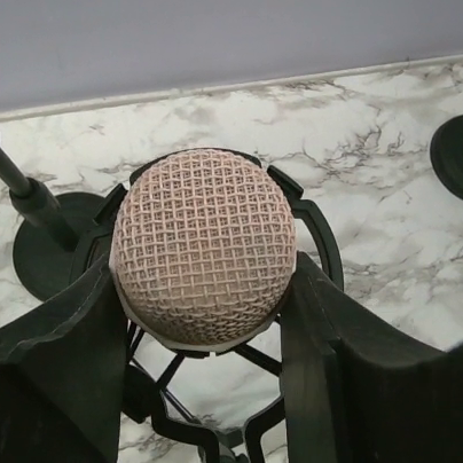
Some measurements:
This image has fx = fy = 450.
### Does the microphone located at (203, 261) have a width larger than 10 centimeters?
Nope.

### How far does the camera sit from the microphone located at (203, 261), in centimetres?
11.1

